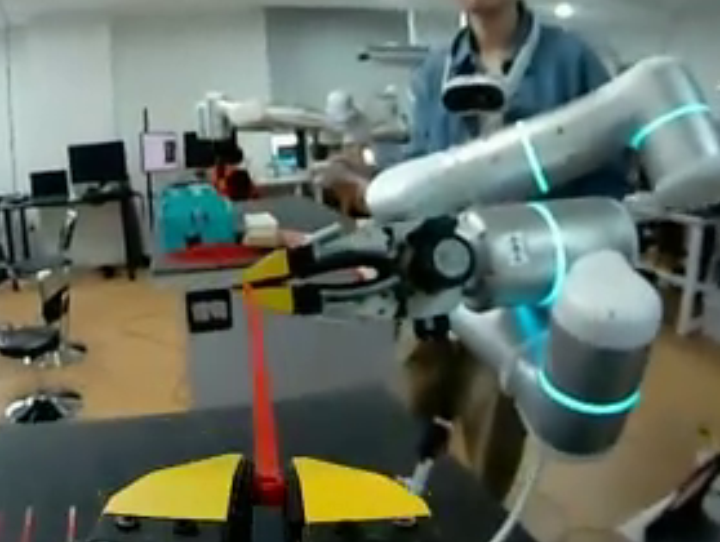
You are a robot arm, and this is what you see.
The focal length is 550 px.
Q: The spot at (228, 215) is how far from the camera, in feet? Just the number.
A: 7
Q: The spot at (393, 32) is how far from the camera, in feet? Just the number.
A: 17
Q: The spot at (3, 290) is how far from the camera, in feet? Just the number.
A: 13
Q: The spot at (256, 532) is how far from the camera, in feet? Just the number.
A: 2
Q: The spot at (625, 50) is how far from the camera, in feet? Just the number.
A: 17
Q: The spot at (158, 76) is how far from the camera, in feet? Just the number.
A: 15
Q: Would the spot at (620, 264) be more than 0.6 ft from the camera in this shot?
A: Yes
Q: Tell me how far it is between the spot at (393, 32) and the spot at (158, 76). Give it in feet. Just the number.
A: 8
